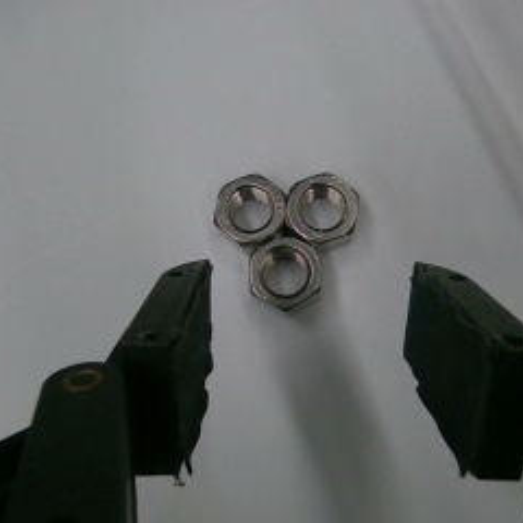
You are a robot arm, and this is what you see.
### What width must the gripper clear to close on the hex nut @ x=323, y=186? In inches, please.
0.9

